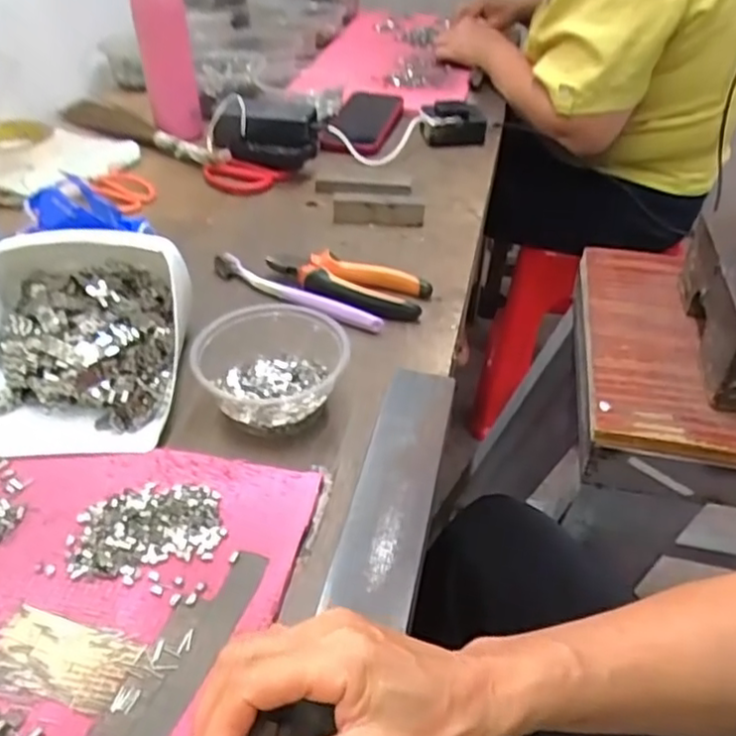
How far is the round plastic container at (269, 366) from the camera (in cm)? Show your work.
Opposite edges: (189, 360), (348, 360)
True size parallel to the image plane: about 11.7 cm
Size in the image = 348 - 189 = 159 px
Focal length: about 660 px
Distance = focal length * true size / size in the image = 660 * 11.7 / 159 = 48.6 cm
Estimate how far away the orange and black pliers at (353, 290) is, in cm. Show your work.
Opposite edges: (265, 260), (419, 318)
True size parallel to the image plane: about 14.7 cm
Size in the image = sqrt((419 - 265)^2 + (318 - 260)^2) = 165 px
Distance = focal length * true size / size in the image = 660 * 14.7 / 165 = 58.8 cm
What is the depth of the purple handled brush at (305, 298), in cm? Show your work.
Opposite edges: (214, 261), (380, 331)
True size parallel to the image plane: about 16.0 cm
Size in the image = sqrt((380 - 214)^2 + (331 - 261)^2) = 180 px
Distance = focal length * true size / size in the image = 660 * 16.0 / 180 = 58.7 cm
